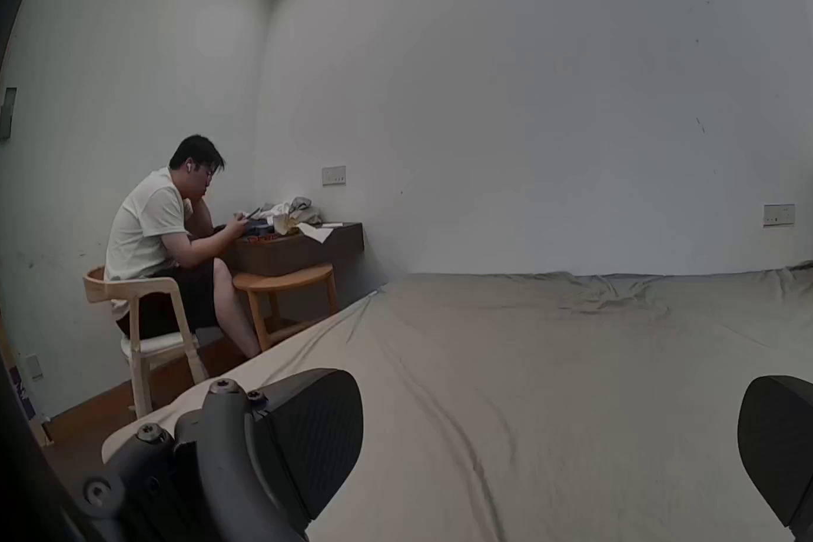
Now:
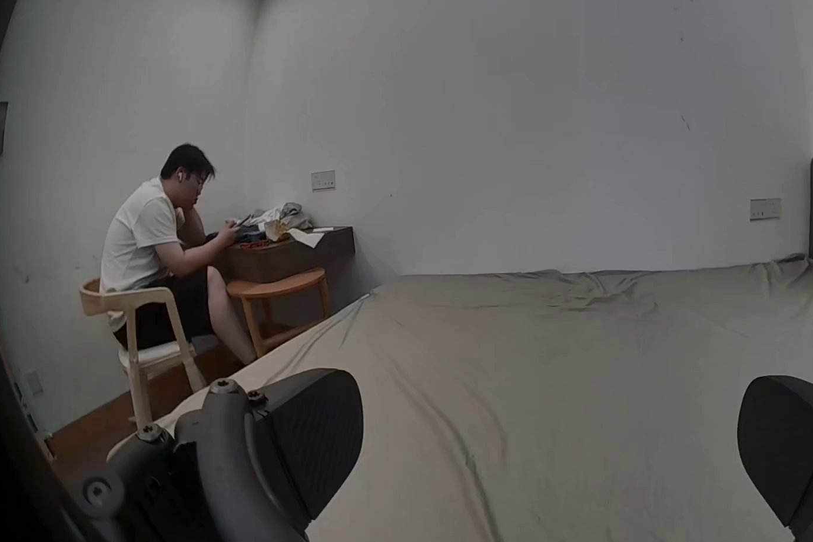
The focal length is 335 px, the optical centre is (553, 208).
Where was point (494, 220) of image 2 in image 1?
[506, 220]
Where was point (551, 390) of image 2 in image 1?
[562, 393]
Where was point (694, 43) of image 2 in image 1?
[711, 45]
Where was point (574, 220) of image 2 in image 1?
[587, 222]
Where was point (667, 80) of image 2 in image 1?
[683, 82]
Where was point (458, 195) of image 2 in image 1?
[470, 193]
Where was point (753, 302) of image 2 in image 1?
[766, 309]
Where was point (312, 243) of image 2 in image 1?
[321, 238]
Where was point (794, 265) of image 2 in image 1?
[807, 273]
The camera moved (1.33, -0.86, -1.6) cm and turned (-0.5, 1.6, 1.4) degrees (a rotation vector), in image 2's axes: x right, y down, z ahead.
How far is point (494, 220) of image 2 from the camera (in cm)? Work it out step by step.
In image 1: (506, 220)
Lens distortion: small
Corrected for the turn = (506, 220) rotated by (0.5, -1.6, -1.4) degrees = (497, 218)
Shift in x = 497 - 494 = 3 px, too small to triangulate
Depth ~ 144.6 cm
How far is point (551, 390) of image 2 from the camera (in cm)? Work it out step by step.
In image 1: (562, 393)
Lens distortion: too large to triangulate
Depth ~ 62.3 cm
